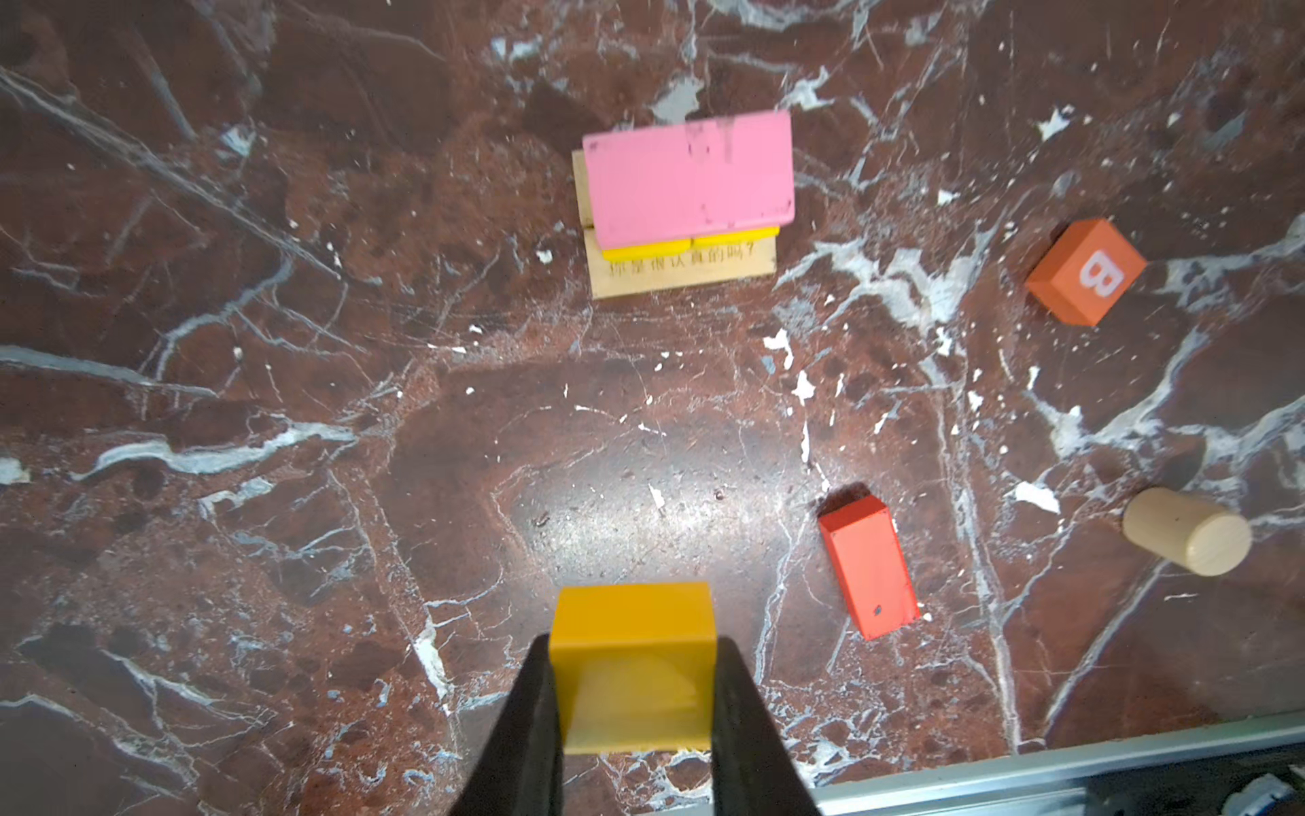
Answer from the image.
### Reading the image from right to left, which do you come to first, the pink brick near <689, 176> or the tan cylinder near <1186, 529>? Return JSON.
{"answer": "the tan cylinder"}

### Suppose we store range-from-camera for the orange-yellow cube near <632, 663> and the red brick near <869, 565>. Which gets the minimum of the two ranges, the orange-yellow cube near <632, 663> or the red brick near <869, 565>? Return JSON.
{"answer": "the orange-yellow cube"}

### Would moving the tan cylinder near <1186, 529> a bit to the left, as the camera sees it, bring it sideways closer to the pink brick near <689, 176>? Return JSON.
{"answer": "yes"}

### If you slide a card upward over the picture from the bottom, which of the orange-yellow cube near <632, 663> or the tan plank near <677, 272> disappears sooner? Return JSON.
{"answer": "the orange-yellow cube"}

